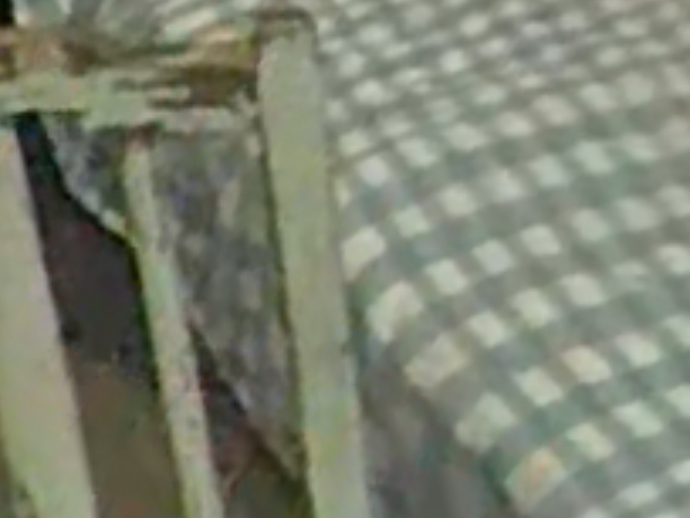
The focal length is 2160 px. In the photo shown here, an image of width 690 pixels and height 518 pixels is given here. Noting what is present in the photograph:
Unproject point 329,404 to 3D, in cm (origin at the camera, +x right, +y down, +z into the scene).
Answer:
(-0.7, 6.8, 102.0)

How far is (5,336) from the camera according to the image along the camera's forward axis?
981 millimetres

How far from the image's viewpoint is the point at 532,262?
4.185ft

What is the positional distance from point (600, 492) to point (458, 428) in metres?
0.093

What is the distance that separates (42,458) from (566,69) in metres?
0.523

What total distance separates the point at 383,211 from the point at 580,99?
6.10 inches

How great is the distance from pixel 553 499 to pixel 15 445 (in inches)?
12.37

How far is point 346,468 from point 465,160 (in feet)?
1.155

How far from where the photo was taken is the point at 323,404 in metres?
1.024

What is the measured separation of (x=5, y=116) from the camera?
0.905 meters

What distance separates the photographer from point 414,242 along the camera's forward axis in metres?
1.294

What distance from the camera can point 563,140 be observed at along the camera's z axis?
1348 millimetres

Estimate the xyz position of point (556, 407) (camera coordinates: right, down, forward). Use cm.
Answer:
(11.7, 8.3, 119.7)

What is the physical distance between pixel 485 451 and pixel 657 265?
0.149 meters

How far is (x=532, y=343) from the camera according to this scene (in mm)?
1226

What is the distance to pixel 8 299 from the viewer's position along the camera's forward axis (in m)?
0.971

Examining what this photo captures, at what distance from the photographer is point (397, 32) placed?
145.1cm

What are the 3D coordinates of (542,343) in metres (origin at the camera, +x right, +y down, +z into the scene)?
(0.113, 0.048, 1.228)
